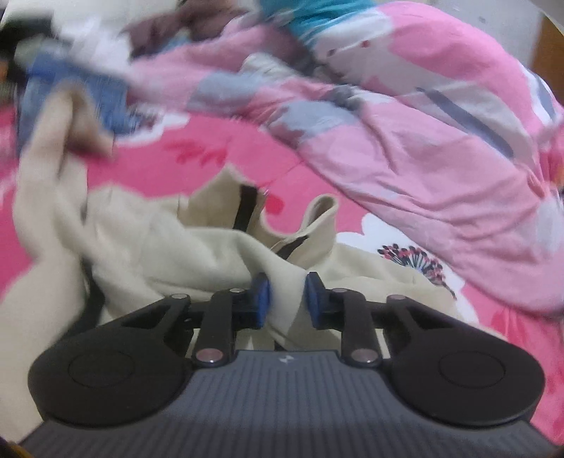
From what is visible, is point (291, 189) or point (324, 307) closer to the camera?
point (324, 307)

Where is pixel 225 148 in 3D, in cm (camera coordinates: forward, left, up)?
(47.3, 11.7, 13.4)

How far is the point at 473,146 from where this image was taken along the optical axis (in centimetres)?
38.1

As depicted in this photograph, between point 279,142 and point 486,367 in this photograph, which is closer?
point 486,367

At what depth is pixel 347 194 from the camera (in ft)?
1.379

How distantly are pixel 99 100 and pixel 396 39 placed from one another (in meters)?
0.657

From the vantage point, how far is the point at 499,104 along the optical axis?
0.367m

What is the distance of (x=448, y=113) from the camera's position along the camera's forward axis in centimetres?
44.2

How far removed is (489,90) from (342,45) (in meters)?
0.369

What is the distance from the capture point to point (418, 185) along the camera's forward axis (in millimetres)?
417

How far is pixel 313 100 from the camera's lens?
1.950 ft

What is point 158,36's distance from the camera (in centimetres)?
75.7

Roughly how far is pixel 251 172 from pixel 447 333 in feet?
1.301

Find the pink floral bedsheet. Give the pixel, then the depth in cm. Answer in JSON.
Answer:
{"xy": [219, 147], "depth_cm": 47.1}

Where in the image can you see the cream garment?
(197, 253)

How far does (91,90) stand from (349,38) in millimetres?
599

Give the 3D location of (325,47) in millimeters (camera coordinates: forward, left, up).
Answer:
(577, -100, 450)

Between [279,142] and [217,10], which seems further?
[217,10]

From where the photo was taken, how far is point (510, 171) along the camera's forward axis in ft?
1.112
